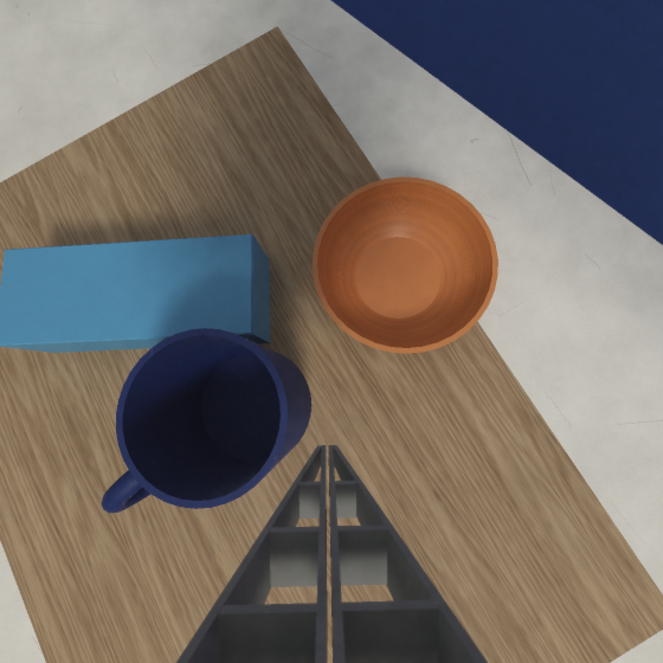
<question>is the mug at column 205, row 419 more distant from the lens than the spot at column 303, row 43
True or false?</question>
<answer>false</answer>
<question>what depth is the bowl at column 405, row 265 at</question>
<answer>about 23.4 cm</answer>
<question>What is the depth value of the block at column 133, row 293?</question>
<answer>about 20.2 cm</answer>
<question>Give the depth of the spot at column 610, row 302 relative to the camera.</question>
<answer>about 22.7 cm</answer>
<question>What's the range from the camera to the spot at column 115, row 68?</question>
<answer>about 27.8 cm</answer>
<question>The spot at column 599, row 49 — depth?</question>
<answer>about 38.2 cm</answer>
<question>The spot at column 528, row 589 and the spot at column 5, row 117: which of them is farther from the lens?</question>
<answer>the spot at column 5, row 117</answer>
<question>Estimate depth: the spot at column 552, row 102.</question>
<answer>about 46.1 cm</answer>
